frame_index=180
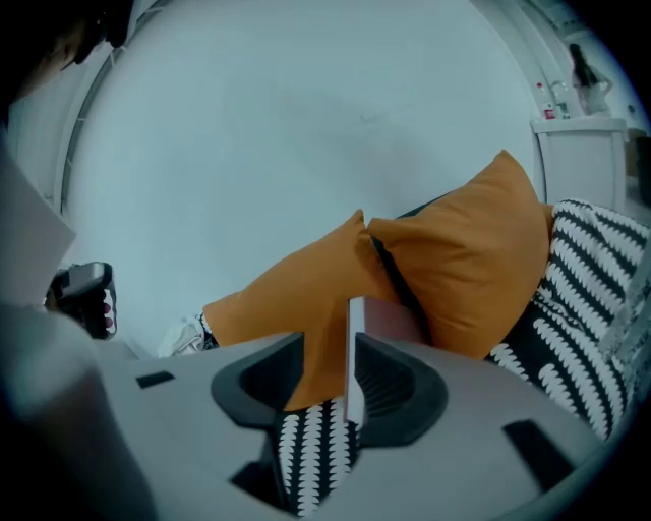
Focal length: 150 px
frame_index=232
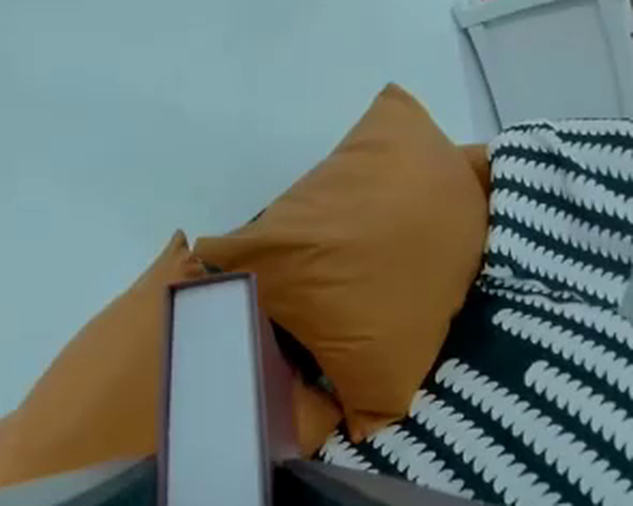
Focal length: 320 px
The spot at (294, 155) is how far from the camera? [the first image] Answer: 365 mm
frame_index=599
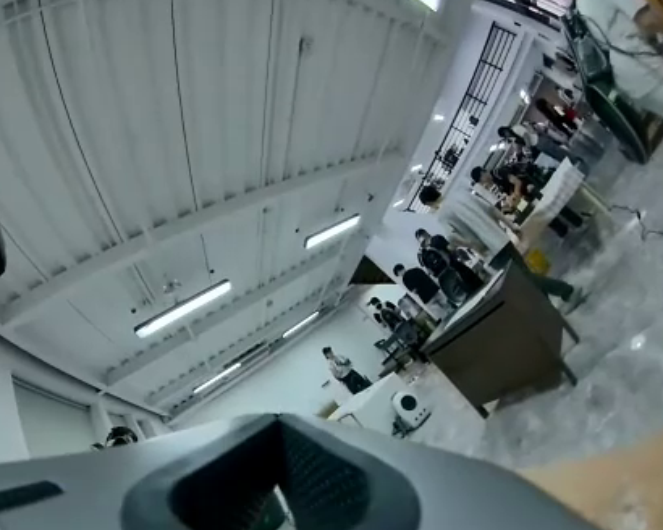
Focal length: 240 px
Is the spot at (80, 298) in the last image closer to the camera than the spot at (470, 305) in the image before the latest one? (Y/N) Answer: N
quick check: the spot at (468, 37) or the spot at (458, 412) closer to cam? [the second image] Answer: the spot at (458, 412)
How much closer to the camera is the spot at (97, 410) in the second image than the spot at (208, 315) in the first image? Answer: 48 mm
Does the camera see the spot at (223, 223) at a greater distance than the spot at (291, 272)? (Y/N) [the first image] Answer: Y
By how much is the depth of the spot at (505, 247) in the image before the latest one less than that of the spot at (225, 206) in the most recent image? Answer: 1544 mm
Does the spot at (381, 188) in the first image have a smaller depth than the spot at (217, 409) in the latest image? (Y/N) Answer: Y
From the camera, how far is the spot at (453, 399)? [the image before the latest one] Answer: 387 mm
